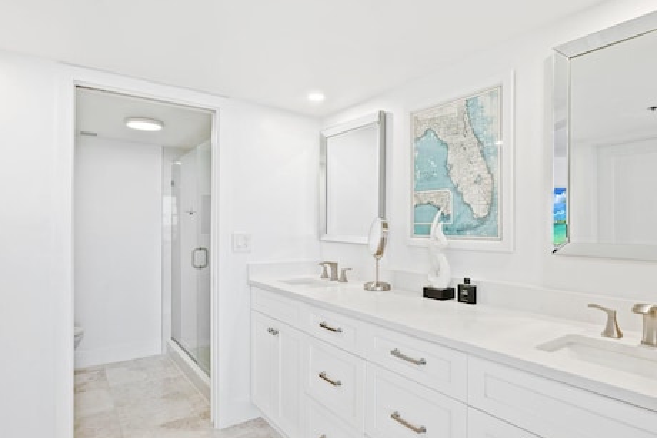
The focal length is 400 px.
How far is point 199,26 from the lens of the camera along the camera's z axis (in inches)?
68.9

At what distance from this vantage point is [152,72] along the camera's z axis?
223 cm

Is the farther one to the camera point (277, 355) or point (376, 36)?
point (277, 355)

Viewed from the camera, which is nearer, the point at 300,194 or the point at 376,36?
the point at 376,36

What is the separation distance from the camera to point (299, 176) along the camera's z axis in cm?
290

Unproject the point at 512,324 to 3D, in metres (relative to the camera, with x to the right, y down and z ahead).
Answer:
(0.67, 0.39, 1.44)

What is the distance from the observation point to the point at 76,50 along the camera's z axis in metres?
1.96

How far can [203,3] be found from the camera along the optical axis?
5.17ft

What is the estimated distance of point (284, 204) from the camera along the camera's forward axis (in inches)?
111

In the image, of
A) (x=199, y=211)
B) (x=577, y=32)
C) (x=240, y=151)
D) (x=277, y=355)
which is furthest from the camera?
(x=199, y=211)

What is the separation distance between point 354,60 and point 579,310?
4.92 ft

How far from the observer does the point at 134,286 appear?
3.80m

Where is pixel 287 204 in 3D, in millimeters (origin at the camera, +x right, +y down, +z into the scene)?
(-281, -89, 2840)

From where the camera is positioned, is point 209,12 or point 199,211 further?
point 199,211

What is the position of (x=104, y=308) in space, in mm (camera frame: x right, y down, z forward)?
(-2017, 825, 3642)

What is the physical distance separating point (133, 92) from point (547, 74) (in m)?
2.07

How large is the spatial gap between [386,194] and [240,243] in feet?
3.19

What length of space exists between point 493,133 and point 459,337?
104 centimetres

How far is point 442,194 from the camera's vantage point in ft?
6.85

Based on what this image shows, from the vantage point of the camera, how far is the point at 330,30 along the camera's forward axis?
1.78 metres

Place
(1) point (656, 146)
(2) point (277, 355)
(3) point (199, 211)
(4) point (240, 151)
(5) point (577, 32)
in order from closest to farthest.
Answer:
(1) point (656, 146) < (5) point (577, 32) < (2) point (277, 355) < (4) point (240, 151) < (3) point (199, 211)

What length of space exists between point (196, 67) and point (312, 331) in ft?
4.85

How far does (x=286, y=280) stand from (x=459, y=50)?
1.66 meters
